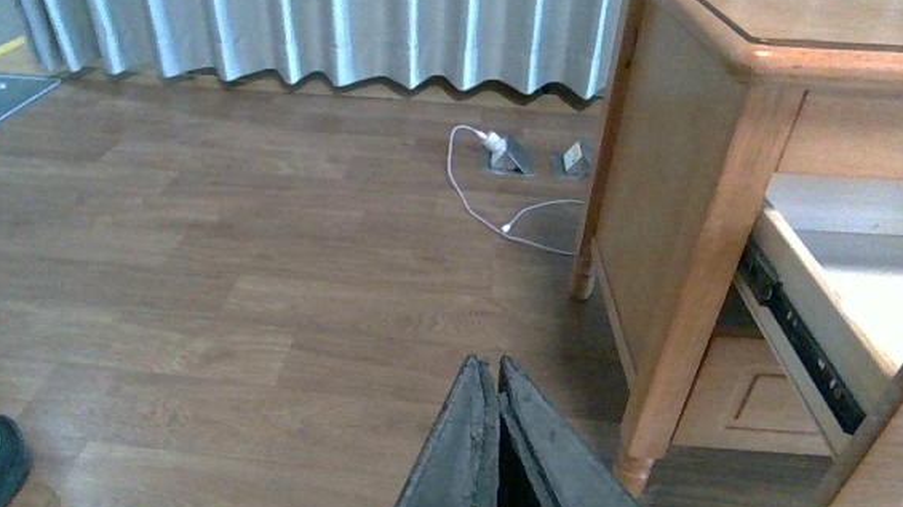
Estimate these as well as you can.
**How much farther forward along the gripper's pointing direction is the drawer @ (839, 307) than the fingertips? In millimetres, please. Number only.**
245

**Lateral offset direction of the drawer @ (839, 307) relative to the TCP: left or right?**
right

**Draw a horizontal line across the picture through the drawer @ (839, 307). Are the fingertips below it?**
yes

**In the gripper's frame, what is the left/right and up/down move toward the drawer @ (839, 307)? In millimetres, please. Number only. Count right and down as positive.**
(252, 153)

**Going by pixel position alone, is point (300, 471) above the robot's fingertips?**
no

